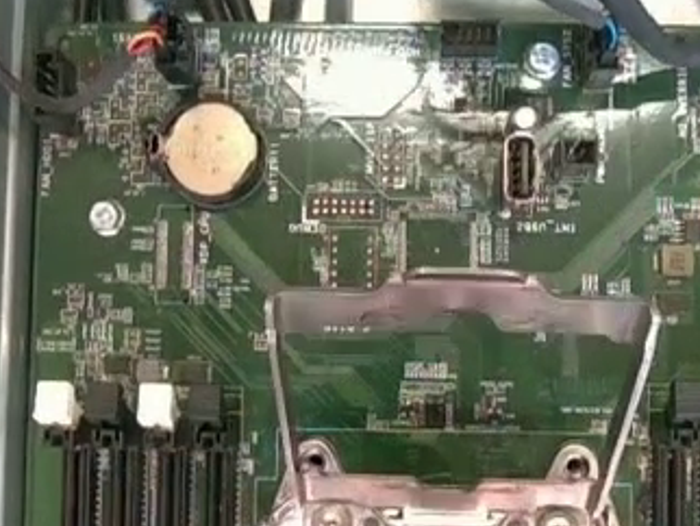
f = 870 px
The cpu cover near <461, 303> and the green motherboard near <366, 122> are 4 cm apart.
From the lens, the spot at pixel <377, 418> is about 18 cm away.
In this image, the depth of the cpu cover near <461, 303> is roughly 18 cm.
The green motherboard near <366, 122> appears at a camera distance of 19 cm.
The distance from the camera to the spot at pixel <246, 1> comes out to 21 cm.
Looking through the camera, the spot at pixel <31, 474> is about 18 cm away.
